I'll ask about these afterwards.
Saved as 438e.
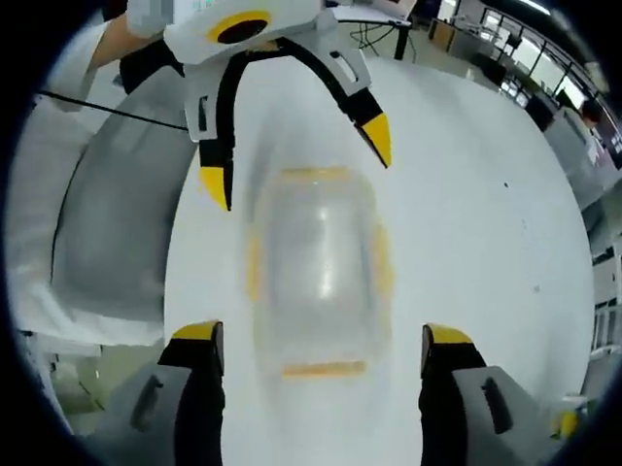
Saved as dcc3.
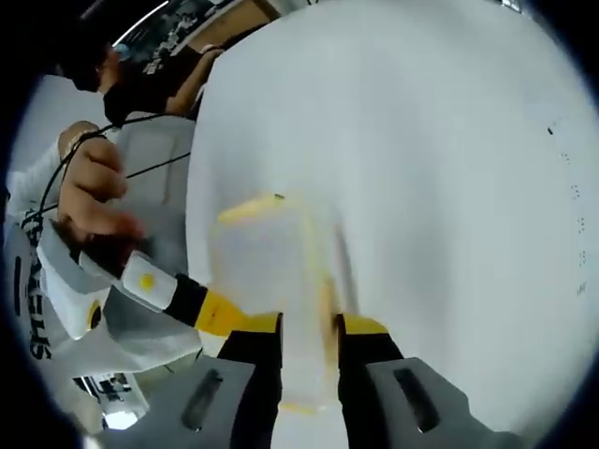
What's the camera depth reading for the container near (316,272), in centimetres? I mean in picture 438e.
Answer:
It's roughly 23.1 centimeters from the lens.
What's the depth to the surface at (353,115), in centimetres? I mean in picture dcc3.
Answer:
Looks like 19.4 centimeters.
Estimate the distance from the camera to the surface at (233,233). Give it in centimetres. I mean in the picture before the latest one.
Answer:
It's about 24.9 centimeters away.
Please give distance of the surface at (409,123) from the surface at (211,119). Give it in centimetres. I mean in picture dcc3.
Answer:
About 34.5 centimeters.
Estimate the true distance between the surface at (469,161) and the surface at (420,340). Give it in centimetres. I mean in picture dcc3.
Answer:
Around 18.3 centimeters, point to point.
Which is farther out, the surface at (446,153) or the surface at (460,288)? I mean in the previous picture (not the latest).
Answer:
It's the surface at (446,153).
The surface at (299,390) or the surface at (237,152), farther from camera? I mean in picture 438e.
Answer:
The surface at (237,152), I'd say.
